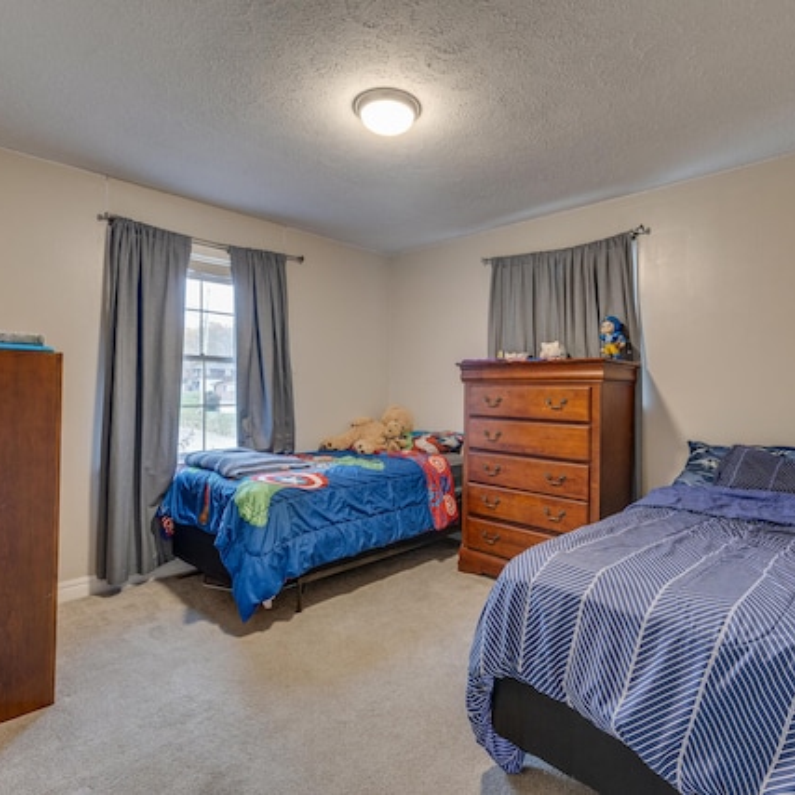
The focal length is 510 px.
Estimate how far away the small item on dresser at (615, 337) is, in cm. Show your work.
Opposite edges: (613, 315), (613, 359)
Actual span ≈ 27.7 cm
Apparent span = 359 - 315 = 44 px
Distance = focal length × actual span / apparent span = 510 × 27.7 / 44 = 321.1 cm
